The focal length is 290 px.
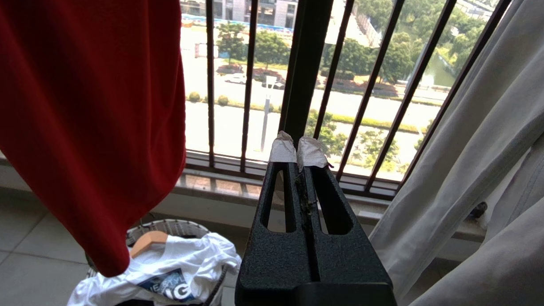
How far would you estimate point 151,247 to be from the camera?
2.718 ft

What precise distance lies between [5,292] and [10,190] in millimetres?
515

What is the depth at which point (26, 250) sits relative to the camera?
1133 millimetres

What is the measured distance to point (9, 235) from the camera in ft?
3.873

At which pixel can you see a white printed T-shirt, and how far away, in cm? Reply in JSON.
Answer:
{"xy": [181, 261], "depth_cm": 77.7}

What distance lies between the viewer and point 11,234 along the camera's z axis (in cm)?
118.4

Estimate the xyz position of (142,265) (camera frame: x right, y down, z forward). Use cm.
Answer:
(-35.4, 30.7, 78.0)

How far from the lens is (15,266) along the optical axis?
1083mm

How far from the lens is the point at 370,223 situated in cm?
113.4

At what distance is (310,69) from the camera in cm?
90.7

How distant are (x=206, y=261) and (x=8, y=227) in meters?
1.029

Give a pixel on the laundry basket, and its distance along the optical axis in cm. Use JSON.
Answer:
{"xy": [181, 226], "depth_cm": 88.7}

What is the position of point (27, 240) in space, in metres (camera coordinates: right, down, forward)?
(-1.000, 0.360, 1.165)

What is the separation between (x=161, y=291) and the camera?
29.62 inches

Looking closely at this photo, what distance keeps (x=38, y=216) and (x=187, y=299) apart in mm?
965

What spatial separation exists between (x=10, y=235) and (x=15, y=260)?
0.144 metres
